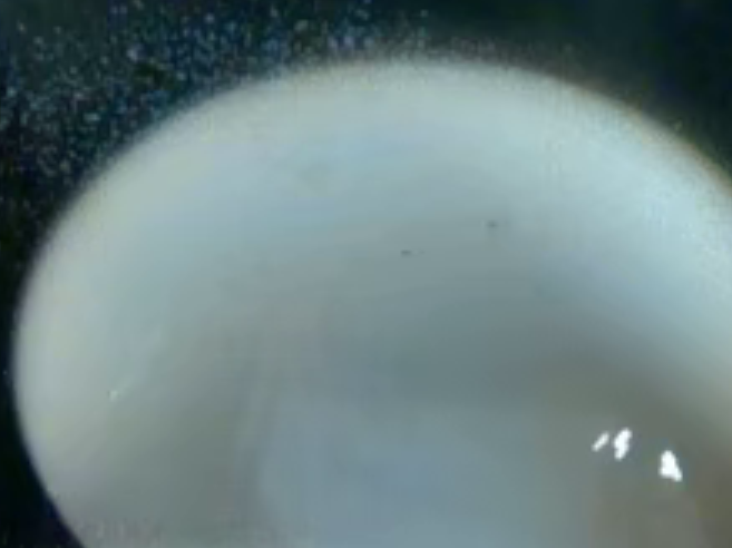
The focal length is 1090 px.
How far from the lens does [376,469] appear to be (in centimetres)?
7.5

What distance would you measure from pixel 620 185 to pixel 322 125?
0.059 feet

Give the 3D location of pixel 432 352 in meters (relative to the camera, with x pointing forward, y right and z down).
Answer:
(0.070, 0.004, 0.005)

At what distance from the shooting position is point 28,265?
6.8 centimetres

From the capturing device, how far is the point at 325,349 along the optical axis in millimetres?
71

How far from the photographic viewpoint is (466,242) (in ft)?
0.217

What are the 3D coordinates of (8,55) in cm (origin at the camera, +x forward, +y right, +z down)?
(6.2, -2.0, -1.2)

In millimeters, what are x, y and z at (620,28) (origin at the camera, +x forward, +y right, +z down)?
(59, 14, -14)

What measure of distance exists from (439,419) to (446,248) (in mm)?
13

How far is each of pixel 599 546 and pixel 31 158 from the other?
0.154 feet

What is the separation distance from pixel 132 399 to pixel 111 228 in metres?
0.013

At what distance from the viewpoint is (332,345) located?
0.070 meters

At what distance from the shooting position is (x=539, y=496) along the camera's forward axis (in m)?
0.076

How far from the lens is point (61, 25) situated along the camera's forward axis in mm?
61

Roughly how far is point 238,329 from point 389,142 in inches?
0.64

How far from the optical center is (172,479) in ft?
0.251

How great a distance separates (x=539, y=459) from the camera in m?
0.074
